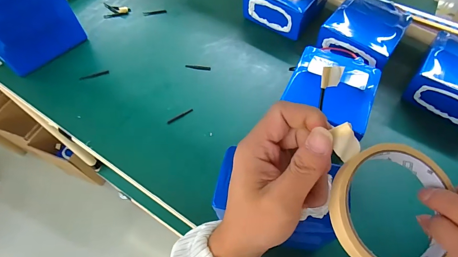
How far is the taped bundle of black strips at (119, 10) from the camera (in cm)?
63.1
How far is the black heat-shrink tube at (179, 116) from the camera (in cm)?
51.4
